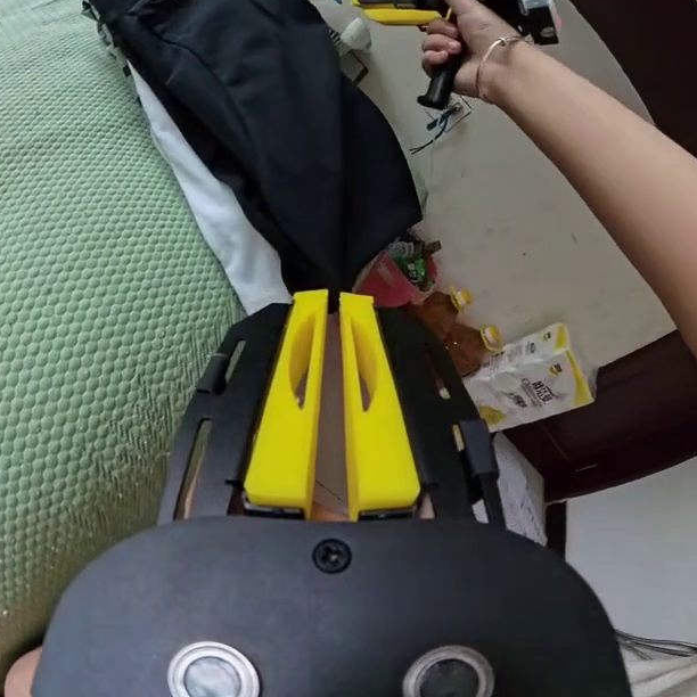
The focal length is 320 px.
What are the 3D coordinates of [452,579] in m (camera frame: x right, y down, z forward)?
(0.019, 0.042, 0.048)

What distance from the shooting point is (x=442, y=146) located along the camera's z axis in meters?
0.901

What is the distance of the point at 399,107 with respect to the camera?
2.836ft

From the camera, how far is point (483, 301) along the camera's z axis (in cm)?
120.1

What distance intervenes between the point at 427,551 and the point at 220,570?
37 millimetres

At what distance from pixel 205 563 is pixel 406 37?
48.55 inches

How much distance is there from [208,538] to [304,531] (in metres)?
0.018

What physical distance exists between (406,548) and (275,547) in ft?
0.077

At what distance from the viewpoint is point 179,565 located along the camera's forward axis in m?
0.046

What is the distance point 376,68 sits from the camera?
79.8cm

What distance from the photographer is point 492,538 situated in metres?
0.053

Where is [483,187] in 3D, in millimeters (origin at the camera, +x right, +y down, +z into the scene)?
(463, -532, 933)

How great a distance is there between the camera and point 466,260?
1128mm

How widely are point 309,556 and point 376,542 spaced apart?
1.2 centimetres

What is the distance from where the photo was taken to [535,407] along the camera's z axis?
3.853ft

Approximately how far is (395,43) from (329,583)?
48.45 inches

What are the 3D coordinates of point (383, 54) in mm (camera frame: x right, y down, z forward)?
(124, -957, 759)

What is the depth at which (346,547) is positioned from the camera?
0.174 ft
